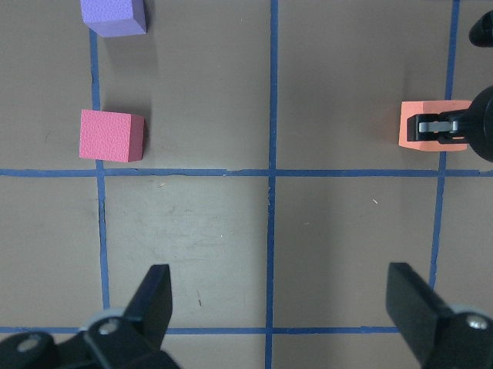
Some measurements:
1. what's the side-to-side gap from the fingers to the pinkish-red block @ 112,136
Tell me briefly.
About 18.9 centimeters left.
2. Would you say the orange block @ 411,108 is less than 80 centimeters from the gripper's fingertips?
Yes.
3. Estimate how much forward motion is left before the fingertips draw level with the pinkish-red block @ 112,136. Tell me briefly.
Approx. 28.8 centimeters.
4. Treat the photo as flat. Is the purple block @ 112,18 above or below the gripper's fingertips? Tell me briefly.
In the photo, the purple block @ 112,18 is above the gripper's fingertips.
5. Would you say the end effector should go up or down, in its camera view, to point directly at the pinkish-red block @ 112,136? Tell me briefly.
Go up to aim at the pinkish-red block @ 112,136.
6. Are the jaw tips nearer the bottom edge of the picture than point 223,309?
No.
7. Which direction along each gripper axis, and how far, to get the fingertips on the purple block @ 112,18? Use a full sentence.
Move the gripper 18.1 centimeters left, 17.2 centimeters up and 29.3 centimeters forward.
